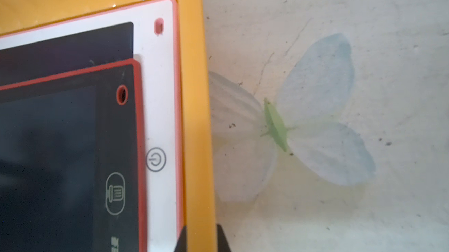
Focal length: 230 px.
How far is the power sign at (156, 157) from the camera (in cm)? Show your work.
Actual size ≈ 1.4 cm
Endpoints: (156, 147), (156, 171)
Apparent size = 171 − 147 = 24 px
Depth = focal length × actual size ÷ apparent size = 230 × 1.4 ÷ 24 = 13.4 cm
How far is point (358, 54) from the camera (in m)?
0.137
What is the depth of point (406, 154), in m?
0.121
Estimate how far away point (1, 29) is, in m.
0.166
